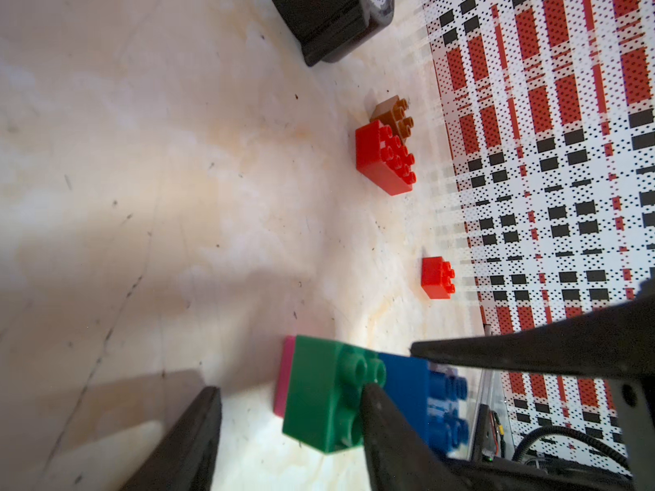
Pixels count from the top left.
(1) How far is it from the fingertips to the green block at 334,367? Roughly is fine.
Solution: It's 2cm.
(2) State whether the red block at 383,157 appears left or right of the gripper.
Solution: Right, as far as I can tell.
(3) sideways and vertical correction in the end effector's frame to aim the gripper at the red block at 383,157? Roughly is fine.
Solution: It's 7cm right and 5cm up in the gripper's frame.
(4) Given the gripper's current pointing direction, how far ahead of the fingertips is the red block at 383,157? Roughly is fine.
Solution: Estimated 14cm.
